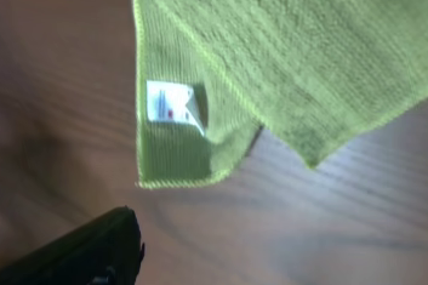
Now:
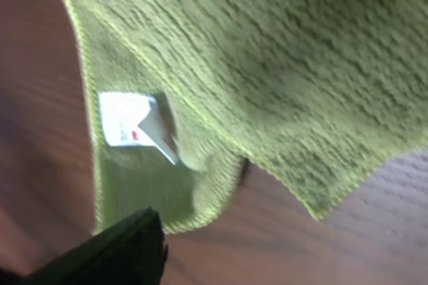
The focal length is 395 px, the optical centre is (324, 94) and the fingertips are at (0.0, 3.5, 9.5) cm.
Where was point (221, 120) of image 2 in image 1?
[258, 104]
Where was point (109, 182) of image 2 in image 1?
[147, 147]
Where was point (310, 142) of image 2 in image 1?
[310, 121]
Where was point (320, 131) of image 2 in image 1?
[317, 115]
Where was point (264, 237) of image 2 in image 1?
[255, 196]
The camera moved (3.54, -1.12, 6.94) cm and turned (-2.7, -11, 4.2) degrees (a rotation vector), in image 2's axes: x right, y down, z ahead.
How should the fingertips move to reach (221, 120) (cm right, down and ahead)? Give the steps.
In image 1: (258, 104)
Lens distortion: small
Without the rotation = (258, 104) rotated by (2.7, 11, -4.2) degrees = (335, 87)
Shift in x = 335 - 221 = 114 px
Pixels from centre = 335 - 324 = 11 px
Depth = (focal length × move right - pixels from centre × move ahead) / shift = (395 × 3.54 - 11 × 6.94) / 114 = (1398.3 - 76.34) / 114 = 1321.96 / 114 = 11.6 cm
Right of the camera = (x - centre x) × depth / focal length = (221 - 324) × 11.6 / 395 = -3.0 cm
Down from the camera = (y - centre y) × depth / focal length = (120 - 94) × 11.6 / 395 = 0.8 cm
Offset = (right, down, depth) - fingertips = (-3.0, 0.8, 11.6) - (0.0, 3.5, 9.5) = (-3.0, -2.7, 2.1) cm
Is that point where the fingertips would close? no
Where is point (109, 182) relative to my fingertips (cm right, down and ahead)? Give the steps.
In image 1: (147, 147)
Lens distortion: small
Without the rotation = (147, 147) rotated by (2.7, 11, -4.2) degrees = (236, 135)
Shift in x = 236 - 109 = 127 px
Pixels from centre = 236 - 324 = -88 px
Depth = (focal length × move right - pixels from centre × move ahead) / shift = (395 × 3.54 - (-88) × 6.94) / 127 = (1398.3 - (-610.72)) / 127 = 2009.02 / 127 = 15.8 cm
Right of the camera = (x - centre x) × depth / focal length = (109 - 324) × 15.8 / 395 = -8.6 cm
Down from the camera = (y - centre y) × depth / focal length = (182 - 94) × 15.8 / 395 = 3.5 cm
Offset = (right, down, depth) - fingertips = (-8.6, 3.5, 15.8) - (0.0, 3.5, 9.5) = (-8.6, 0.0, 6.3) cm
Is that point where the fingertips would close? no
